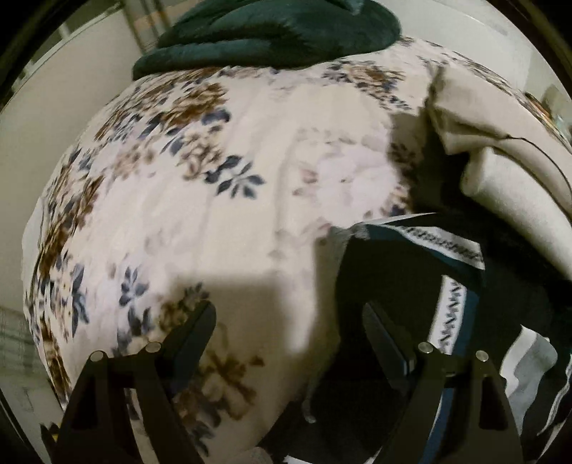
- the spot at [456, 175] range from camera: 17 cm.
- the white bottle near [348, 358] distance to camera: No white bottle in view.
- camera depth of the spot at [276, 318]: 17 cm.
- depth of the blanket near [250, 185]: 23 cm.
